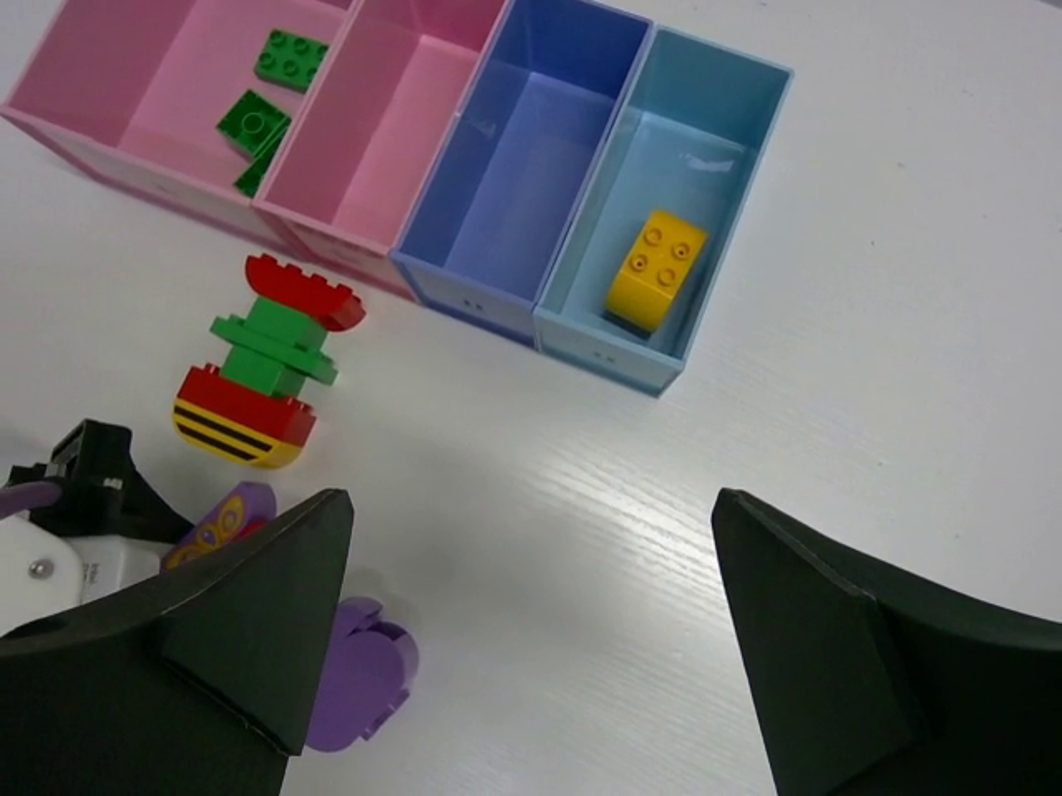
If you tore the picture into two strips with a vertical tear separating the small green brick located at (289, 62) from the yellow brick located at (654, 272), which strip would the small green brick located at (289, 62) be on, the left or right strip?
Left.

If a hook dragged the blue bin located at (694, 123) horizontally until it reached the nearer side edge of the picture, would it move left or right?
Right.

After a 180-degree roll of the camera about its lens axis, is the yellow brick located at (654, 272) pictured to the left or right of the small green brick located at (289, 62)?
Left.

Which side of centre, right or left, is the only one the blue bin located at (694, 123) is present in?
Right.

